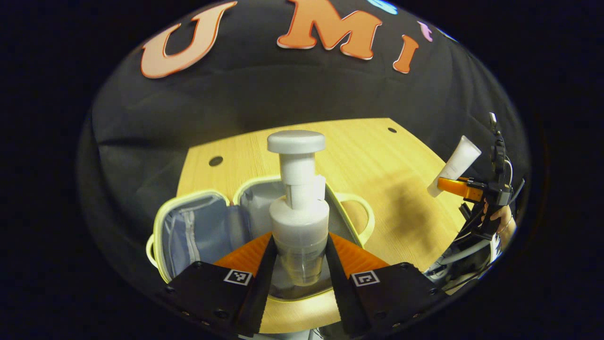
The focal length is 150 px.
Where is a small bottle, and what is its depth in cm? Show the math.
Pixel: (298, 210)
Edges: (269, 208), (328, 207)
Apparent size = √((328 - 269)² + (208 - 207)²) = 59 px
Actual size ≈ 4.3 cm
Depth = focal length · actual size / apparent size = 150 · 4.3 / 59 = 10.9 cm
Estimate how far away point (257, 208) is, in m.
0.355
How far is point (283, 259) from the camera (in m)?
0.119
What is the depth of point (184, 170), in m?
0.436
